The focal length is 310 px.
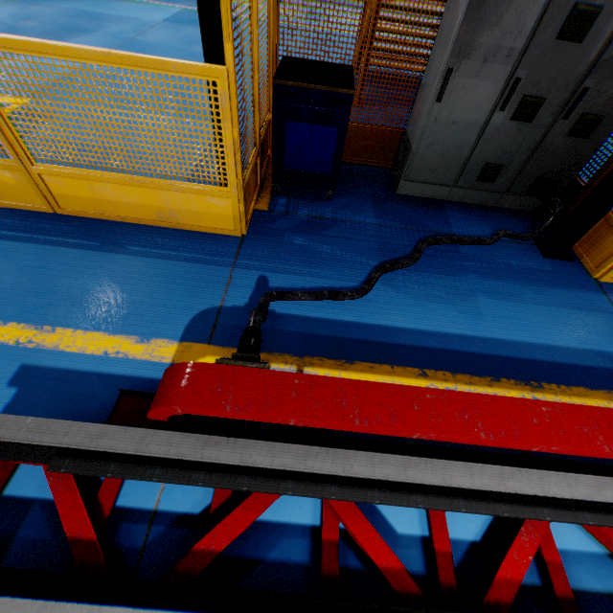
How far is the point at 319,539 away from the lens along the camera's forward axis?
5.85 ft

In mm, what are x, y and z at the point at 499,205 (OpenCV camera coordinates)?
(2656, -1391, 4219)

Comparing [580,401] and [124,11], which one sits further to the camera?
[124,11]

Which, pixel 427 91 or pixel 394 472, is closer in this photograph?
pixel 394 472

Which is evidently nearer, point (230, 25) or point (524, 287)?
point (230, 25)

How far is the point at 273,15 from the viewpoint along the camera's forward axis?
3.42 meters

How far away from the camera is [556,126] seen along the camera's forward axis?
3.41m

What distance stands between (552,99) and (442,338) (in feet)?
9.33

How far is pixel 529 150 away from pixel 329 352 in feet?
11.4

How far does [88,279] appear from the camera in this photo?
9.14ft

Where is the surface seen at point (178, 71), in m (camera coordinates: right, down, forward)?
(-0.92, -1.69, 2.21)

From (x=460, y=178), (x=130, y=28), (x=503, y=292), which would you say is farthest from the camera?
(x=130, y=28)

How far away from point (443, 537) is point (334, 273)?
2.22 m

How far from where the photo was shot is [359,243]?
137 inches

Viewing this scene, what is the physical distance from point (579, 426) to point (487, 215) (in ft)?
10.4

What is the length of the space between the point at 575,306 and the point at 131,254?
14.9ft

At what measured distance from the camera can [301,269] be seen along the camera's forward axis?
3127mm

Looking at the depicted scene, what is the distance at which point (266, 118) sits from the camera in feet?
13.1

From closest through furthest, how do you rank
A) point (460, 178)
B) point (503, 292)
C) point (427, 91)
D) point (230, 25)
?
point (230, 25) < point (503, 292) < point (427, 91) < point (460, 178)

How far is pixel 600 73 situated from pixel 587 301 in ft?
7.40

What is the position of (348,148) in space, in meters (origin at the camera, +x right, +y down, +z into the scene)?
(0.61, -2.32, 4.50)

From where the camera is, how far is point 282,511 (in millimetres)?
1850

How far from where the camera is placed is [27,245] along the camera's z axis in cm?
296
